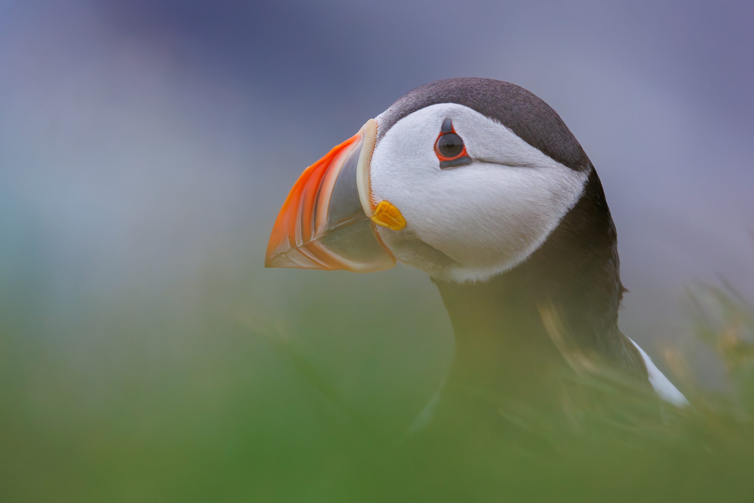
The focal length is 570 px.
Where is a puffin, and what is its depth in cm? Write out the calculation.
Position in the image: (479, 234)
Edges: (349, 138), (684, 397)
Size in the image = sqrt((684 - 349)^2 + (397 - 138)^2) = 423 px
Physical size: about 12.5 cm
Depth = focal length * physical size / size in the image = 570 * 12.5 / 423 = 16.8 cm
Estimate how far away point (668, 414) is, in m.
0.066
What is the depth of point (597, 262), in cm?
16.7
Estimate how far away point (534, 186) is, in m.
0.162
